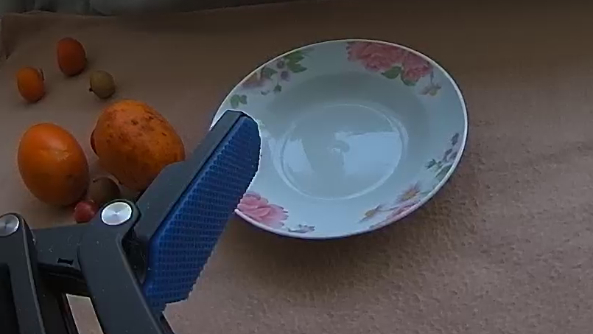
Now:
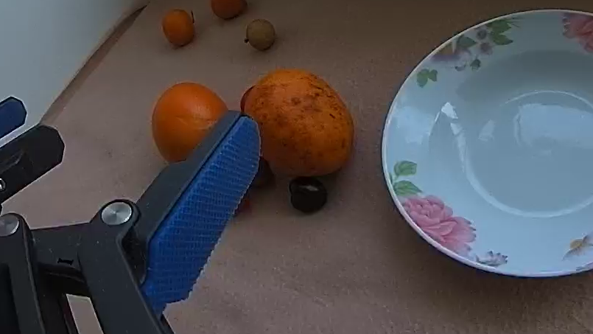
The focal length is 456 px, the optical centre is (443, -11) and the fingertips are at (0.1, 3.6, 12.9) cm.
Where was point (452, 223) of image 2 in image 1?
[267, 208]
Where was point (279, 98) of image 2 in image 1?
[121, 120]
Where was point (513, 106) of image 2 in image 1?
[312, 118]
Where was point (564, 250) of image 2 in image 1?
[360, 217]
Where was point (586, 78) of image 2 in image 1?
[370, 91]
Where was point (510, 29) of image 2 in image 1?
[303, 58]
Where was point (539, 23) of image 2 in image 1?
[327, 52]
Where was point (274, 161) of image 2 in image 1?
[118, 173]
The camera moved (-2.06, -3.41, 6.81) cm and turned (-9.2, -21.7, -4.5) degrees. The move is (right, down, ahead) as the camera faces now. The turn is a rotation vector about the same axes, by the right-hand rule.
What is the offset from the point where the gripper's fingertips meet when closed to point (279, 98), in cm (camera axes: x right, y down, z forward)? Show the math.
In image 1: (121, 120)
Lens distortion: too large to triangulate
Estimated depth ≈ 25.1 cm
Right of the camera ≈ -9.7 cm
Down from the camera ≈ 6.4 cm
From the fingertips = (right, down, depth) - fingertips = (-9.7, 6.4, 25.1) - (0.1, 3.6, 12.9) = (-9.8, 2.8, 12.2) cm
Would the fingertips close on that exact spot? no
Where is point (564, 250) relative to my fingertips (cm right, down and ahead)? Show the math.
In image 1: (360, 217)
Lens distortion: too large to triangulate
Estimated depth ≈ 18.6 cm
Right of the camera ≈ 5.8 cm
Down from the camera ≈ 12.5 cm
From the fingertips = (right, down, depth) - fingertips = (5.8, 12.5, 18.6) - (0.1, 3.6, 12.9) = (5.7, 8.9, 5.7) cm
Would the fingertips close on that exact spot? no
